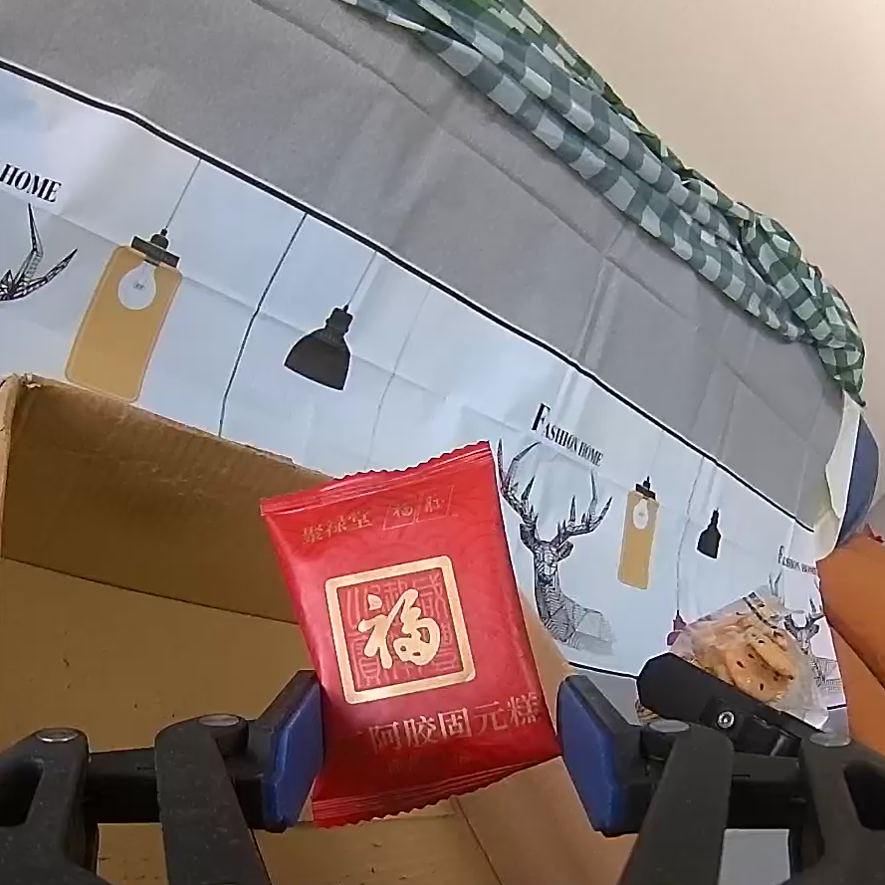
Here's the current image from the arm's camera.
Measured end to end, the red snack packet is approximately 7.2 centimeters.
Comparing the cookie bag @ (742, 644) and the red snack packet, the smaller distance from the camera belongs to the red snack packet.
The span of the red snack packet from edge to edge is 4.5 centimeters.
From the viewpoint of this photo, the cardboard box @ (106, 594) is 34.7 centimeters away.
